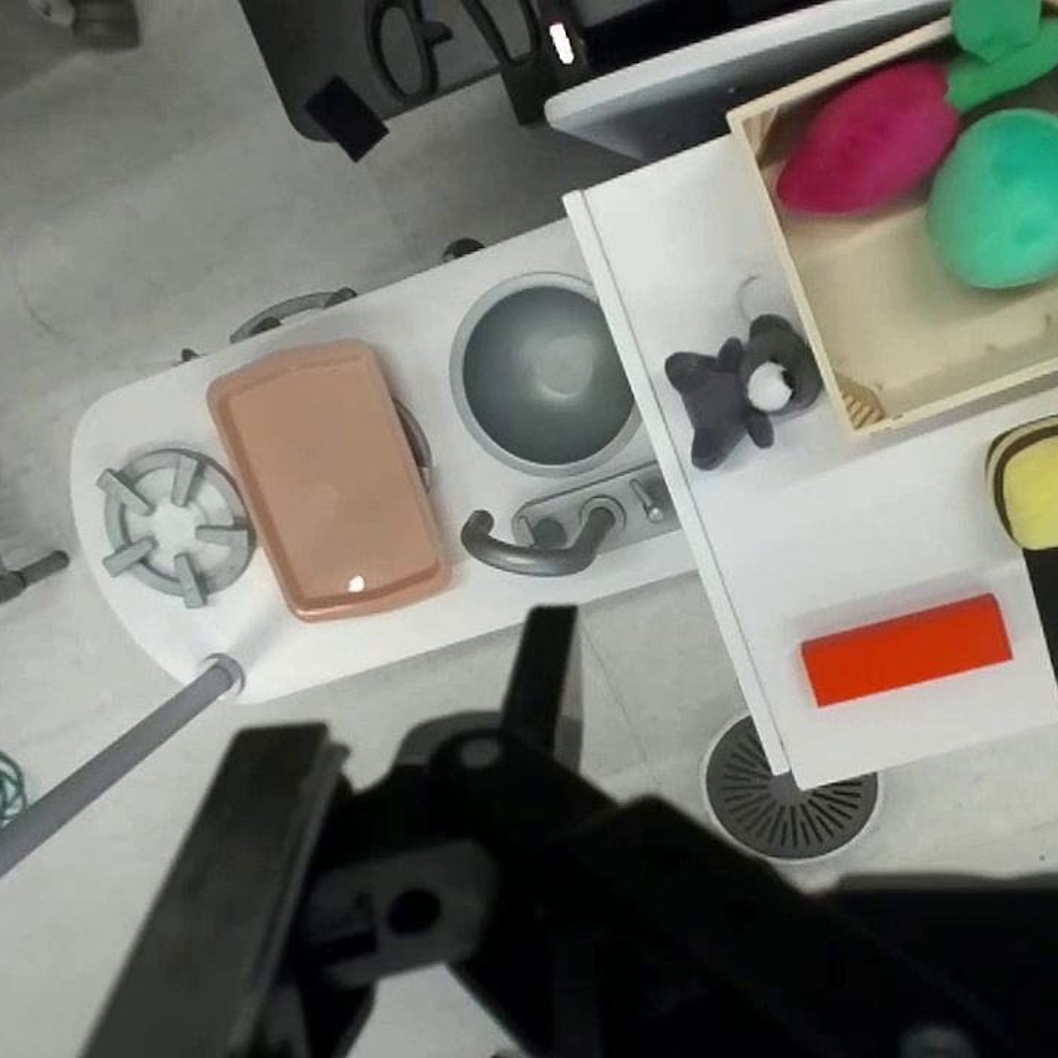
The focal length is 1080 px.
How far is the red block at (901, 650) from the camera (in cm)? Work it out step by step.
Physical size ≈ 9.3 cm
Edge pixels: (807, 675), (1005, 624)
Size in the image = √((1005 − 807)² + (675 − 624)²) = 204 px
Distance from the camera = focal length × physical size / size in the image = 1080 × 9.3 / 204 = 49.2 cm
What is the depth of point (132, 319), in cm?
138.1
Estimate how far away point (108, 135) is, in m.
1.325
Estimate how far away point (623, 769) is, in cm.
147.6
